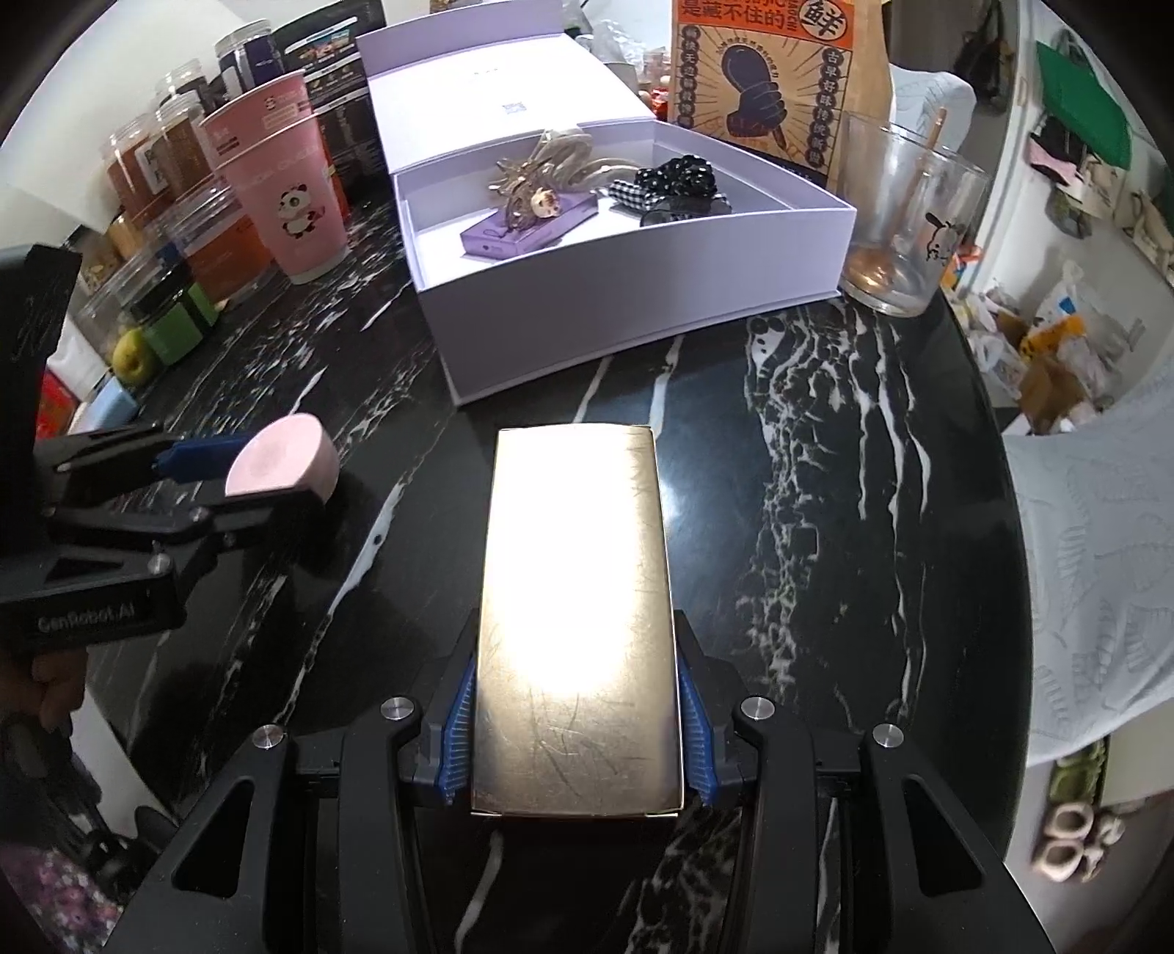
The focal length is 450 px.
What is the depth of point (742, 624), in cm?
13.0
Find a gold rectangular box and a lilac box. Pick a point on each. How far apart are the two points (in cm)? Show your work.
Gold rectangular box: at (577, 723), depth ≈ 8.6 cm
Lilac box: at (486, 240), depth ≈ 24.0 cm
Difference across the image ≈ 21.3 cm
Depth difference = 24.0 − 8.6 = 15.4 cm
Distance = √(difference across the image² + depth difference²) = √(21.3² + 15.4²) = 26.3 cm
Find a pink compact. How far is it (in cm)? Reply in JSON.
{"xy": [295, 452], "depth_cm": 14.2}
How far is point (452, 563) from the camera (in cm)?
15.0
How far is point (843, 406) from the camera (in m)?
0.17
